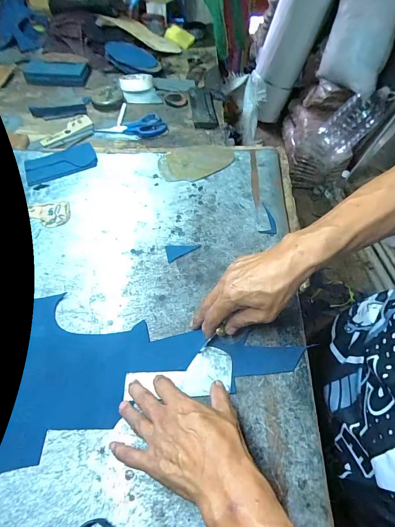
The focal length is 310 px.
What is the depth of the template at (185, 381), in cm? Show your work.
Opposite edges: (123, 389), (232, 366)
Real size across the line of sight ≈ 14.0 cm
Size in the image = sqrt((232 - 123)^2 + (389 - 366)^2) = 111 px
Distance = focal length * real size / size in the image = 310 * 14.0 / 111 = 39.1 cm
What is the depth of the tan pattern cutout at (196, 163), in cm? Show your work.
Opposite edges: (158, 166), (233, 161)
Real size across the line of sight ≈ 14.7 cm
Size in the image = sqrt((233 - 158)^2 + (166 - 161)^2) = 75 px
Distance = focal length * real size / size in the image = 310 * 14.7 / 75 = 60.8 cm
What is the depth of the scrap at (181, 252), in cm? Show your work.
Opposite edges: (166, 253), (200, 245)
Real size across the line of sight ≈ 5.7 cm
Size in the image = sqrt((200 - 166)^2 + (253 - 245)^2) = 35 px
Distance = focal length * real size / size in the image = 310 * 5.7 / 35 = 50.5 cm
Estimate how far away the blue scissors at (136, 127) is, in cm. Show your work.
Opposite edges: (96, 133), (158, 116)
Real size across the line of sight ≈ 14.6 cm
Size in the image = sqrt((158 - 96)^2 + (133 - 116)^2) = 64 px
Distance = focal length * real size / size in the image = 310 * 14.6 / 64 = 70.7 cm
